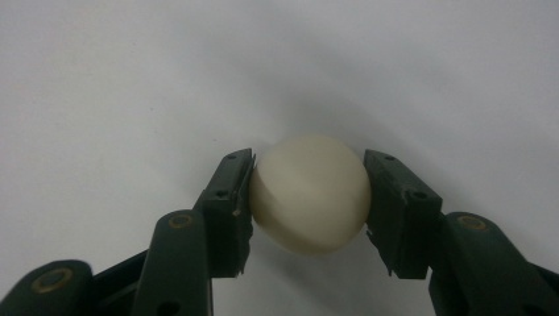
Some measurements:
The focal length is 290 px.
> Estimate depth: the spot at (x=491, y=25). Answer in a sentence.
The distance from the camera to the spot at (x=491, y=25) is 14.0cm.
> Estimate depth: the spot at (x=401, y=249). Answer in a sentence.
The distance from the camera to the spot at (x=401, y=249) is 7.5cm.
> Estimate depth: the spot at (x=406, y=107). Answer in a sentence.
The distance from the camera to the spot at (x=406, y=107) is 13.4cm.
> Estimate depth: the spot at (x=237, y=98). Answer in a sentence.
The distance from the camera to the spot at (x=237, y=98) is 13.3cm.
> Estimate depth: the spot at (x=306, y=109). Answer in a sentence.
The distance from the camera to the spot at (x=306, y=109) is 13.3cm.
> Estimate depth: the spot at (x=95, y=150). Answer in a sentence.
The distance from the camera to the spot at (x=95, y=150) is 12.8cm.
> Give an estimate of the distance between the spot at (x=534, y=80) and the spot at (x=237, y=98). Answer in a sentence.
Taking depth into account, the spot at (x=534, y=80) and the spot at (x=237, y=98) are 14.2cm apart.
> Distance, the spot at (x=401, y=249) to the spot at (x=95, y=150)? Answer in a sentence.
From the spot at (x=401, y=249) to the spot at (x=95, y=150) it is 12.9cm.
